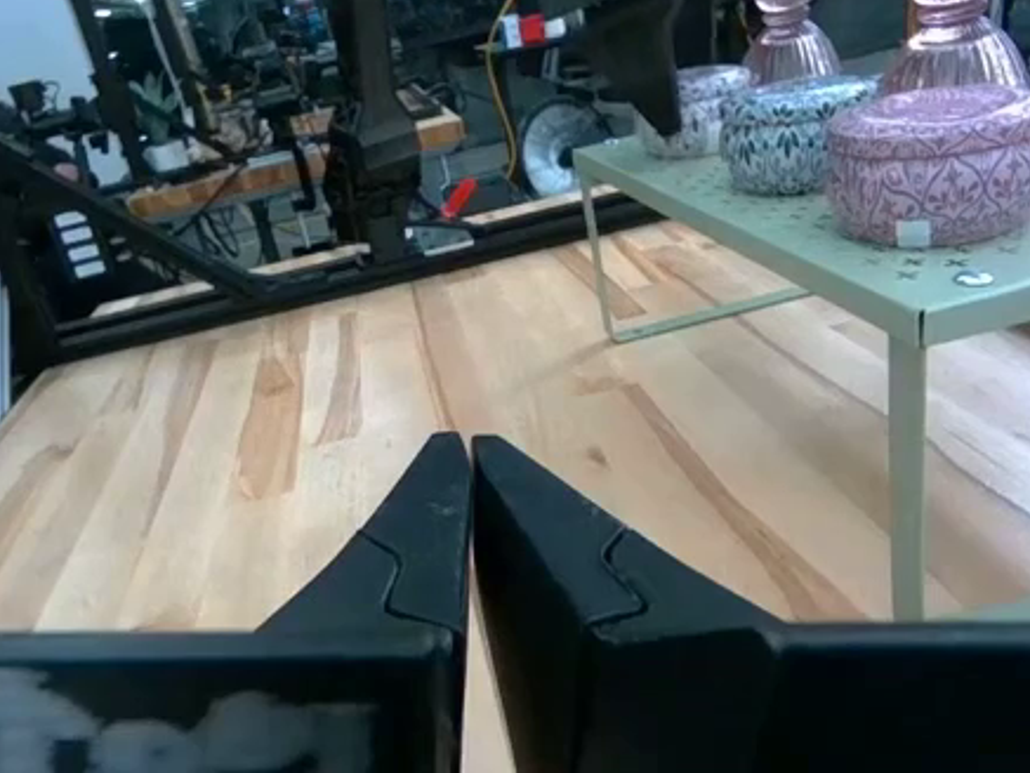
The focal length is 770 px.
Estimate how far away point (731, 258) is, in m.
0.632
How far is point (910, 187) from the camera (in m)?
0.232
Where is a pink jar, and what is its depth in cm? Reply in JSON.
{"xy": [939, 149], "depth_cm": 22.5}
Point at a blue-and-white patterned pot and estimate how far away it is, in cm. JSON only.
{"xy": [708, 81], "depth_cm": 41.5}
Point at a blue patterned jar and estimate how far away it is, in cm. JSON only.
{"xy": [776, 116], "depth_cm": 30.6}
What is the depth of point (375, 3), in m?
0.643
